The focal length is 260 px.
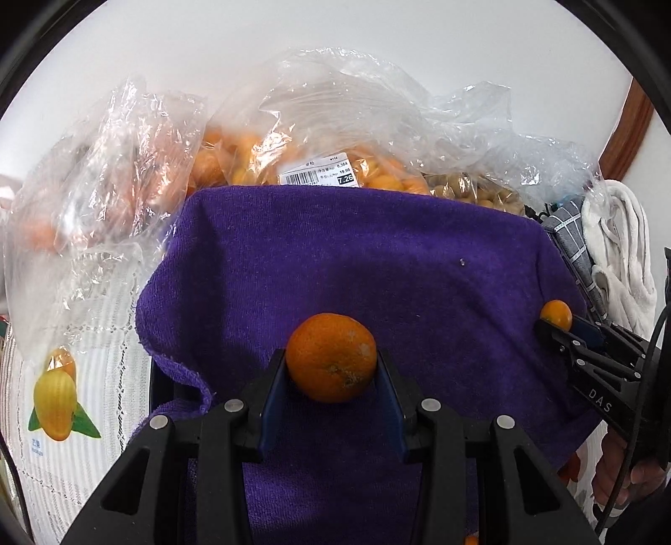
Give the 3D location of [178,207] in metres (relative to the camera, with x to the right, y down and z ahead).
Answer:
(-0.099, -0.054, 0.140)

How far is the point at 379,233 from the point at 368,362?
0.105m

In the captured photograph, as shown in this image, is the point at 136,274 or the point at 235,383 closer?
the point at 235,383

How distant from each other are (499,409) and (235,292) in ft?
0.598

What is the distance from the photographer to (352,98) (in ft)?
0.561

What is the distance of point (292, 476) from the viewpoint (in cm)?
9.7

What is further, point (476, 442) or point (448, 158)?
point (448, 158)

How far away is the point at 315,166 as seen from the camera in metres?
0.184

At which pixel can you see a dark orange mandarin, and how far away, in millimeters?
(329, 348), 101 millimeters

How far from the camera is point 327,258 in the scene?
0.550 feet

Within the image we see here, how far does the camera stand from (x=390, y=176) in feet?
0.655

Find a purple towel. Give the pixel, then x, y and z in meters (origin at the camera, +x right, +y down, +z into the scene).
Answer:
[357, 259], at (0.017, -0.021, 0.171)

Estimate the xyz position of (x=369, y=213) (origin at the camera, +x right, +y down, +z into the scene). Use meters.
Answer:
(0.026, -0.053, 0.171)

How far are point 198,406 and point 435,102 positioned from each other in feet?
0.942

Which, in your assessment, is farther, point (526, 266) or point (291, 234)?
point (526, 266)

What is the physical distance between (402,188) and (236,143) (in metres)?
0.140

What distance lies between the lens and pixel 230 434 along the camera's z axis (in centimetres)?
6.4

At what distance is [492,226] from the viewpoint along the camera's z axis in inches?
7.71

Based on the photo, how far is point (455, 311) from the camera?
0.534 feet
